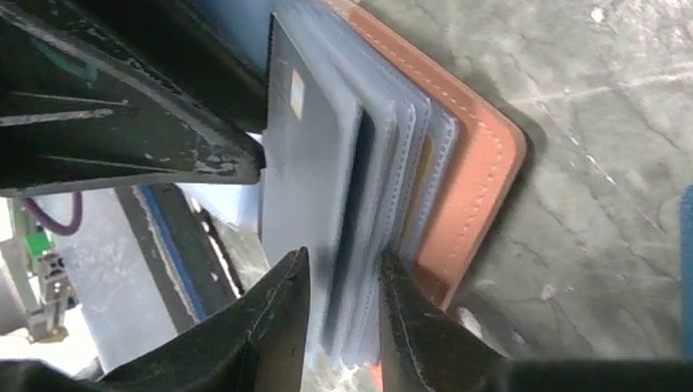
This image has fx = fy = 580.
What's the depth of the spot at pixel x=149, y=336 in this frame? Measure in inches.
17.4 inches.
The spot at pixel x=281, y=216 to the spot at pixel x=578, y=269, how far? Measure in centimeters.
9.7 centimeters.
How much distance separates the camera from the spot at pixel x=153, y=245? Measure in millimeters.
351 millimeters.
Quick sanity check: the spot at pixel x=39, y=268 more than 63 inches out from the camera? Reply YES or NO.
NO.
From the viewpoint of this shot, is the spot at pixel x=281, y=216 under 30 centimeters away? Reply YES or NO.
YES.
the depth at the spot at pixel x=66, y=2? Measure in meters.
0.141 meters.
